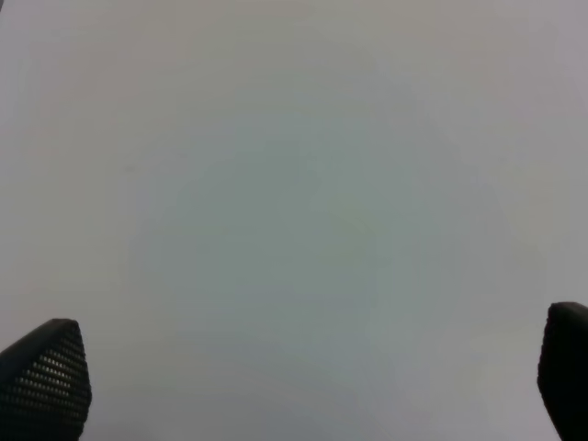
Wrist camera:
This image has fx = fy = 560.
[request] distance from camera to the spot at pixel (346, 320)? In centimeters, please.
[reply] 37.7
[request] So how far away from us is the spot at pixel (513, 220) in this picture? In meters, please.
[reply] 0.414
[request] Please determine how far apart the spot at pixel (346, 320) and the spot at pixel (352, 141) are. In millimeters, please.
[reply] 155
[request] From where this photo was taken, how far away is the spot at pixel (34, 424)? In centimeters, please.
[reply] 9.9
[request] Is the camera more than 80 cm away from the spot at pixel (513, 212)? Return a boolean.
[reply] False
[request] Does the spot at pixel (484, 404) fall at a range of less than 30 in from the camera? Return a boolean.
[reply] True
